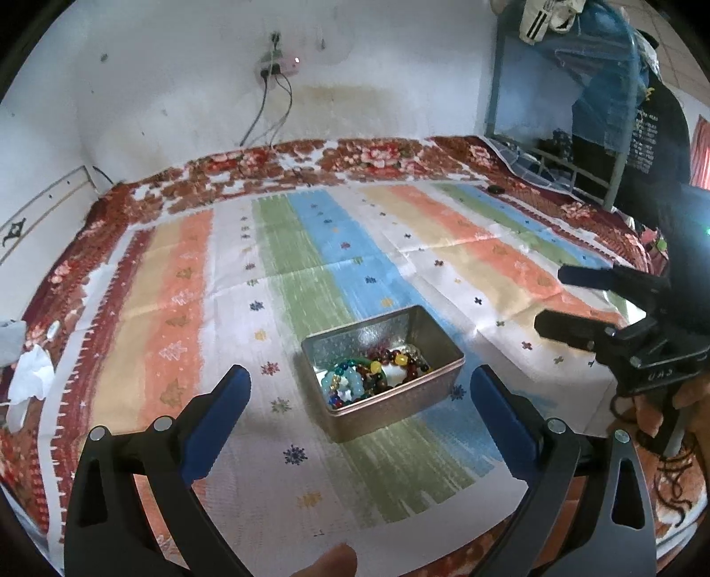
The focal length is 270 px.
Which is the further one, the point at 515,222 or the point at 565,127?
the point at 565,127

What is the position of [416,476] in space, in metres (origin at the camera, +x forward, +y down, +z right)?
(0.211, 0.174, 0.053)

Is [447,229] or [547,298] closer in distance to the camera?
[547,298]

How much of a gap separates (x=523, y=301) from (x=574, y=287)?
0.567ft

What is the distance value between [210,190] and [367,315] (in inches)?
30.49

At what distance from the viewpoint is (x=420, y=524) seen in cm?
17.1

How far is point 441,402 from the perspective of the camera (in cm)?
28.3

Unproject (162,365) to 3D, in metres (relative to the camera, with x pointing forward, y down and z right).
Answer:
(0.286, 0.098, -0.265)

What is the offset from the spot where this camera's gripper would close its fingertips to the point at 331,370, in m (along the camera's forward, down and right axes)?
(0.176, 0.055, -0.032)

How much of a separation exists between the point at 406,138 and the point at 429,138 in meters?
0.118

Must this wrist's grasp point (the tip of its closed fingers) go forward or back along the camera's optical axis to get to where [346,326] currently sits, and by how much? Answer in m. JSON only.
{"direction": "forward", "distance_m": 0.155}

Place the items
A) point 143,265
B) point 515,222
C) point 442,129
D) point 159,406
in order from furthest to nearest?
point 442,129, point 515,222, point 143,265, point 159,406

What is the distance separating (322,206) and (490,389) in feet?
2.259

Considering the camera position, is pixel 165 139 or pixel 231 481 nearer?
pixel 231 481

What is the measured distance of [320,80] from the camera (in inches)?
36.67

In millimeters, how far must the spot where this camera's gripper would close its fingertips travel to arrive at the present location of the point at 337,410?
99

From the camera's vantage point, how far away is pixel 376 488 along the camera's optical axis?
20.4cm

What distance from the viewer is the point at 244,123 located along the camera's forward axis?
948 millimetres

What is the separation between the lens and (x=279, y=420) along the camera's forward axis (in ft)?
0.840

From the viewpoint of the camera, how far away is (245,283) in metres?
0.437

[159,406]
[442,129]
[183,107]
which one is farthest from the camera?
[442,129]

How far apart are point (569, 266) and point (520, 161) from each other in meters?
1.376

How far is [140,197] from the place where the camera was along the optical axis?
0.742 metres

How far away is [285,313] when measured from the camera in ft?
1.285

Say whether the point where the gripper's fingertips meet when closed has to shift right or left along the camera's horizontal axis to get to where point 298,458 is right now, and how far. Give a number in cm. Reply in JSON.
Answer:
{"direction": "left", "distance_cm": 5.9}

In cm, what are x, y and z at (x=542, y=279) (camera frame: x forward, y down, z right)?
(48.2, -2.8, 38.5)

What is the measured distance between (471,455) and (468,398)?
0.245ft
